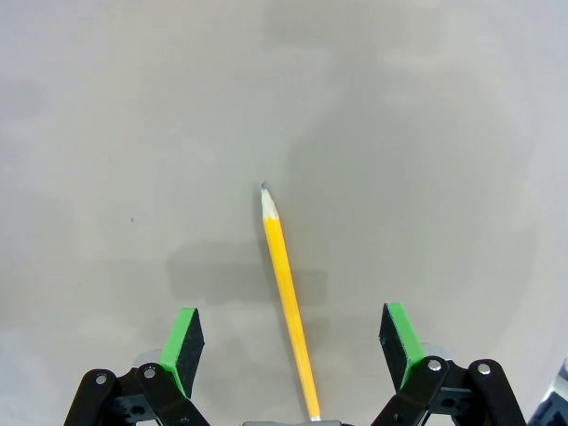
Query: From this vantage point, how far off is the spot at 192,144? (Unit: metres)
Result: Approximately 0.147 m.
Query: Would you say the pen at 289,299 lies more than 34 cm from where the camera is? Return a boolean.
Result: False
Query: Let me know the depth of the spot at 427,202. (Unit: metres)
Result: Approximately 0.159 m.
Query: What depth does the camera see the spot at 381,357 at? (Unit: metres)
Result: Approximately 0.196 m.
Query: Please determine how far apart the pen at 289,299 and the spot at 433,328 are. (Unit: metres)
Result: Approximately 0.097 m.
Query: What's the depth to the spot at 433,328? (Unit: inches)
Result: Approximately 7.5 in.
